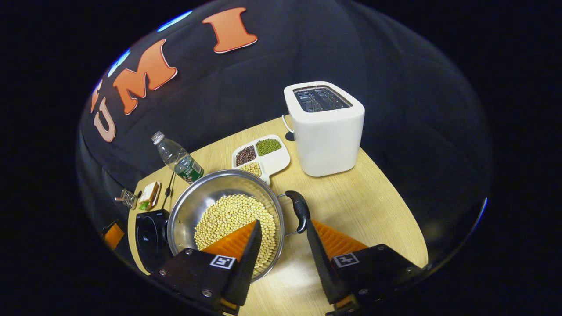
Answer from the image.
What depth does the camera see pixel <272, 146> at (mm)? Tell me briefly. Pixel <272, 146> sits 394mm from the camera.
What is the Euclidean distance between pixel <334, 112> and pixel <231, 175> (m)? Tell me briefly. A straight line from pixel <334, 112> to pixel <231, 175> would be 0.23m long.
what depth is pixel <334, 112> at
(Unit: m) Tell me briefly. Pixel <334, 112> appears at a camera distance of 0.18m.
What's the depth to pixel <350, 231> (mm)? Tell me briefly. Seen from the camera, pixel <350, 231> lies at a depth of 191mm.
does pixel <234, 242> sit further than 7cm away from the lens Yep
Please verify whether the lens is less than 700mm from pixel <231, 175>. Yep
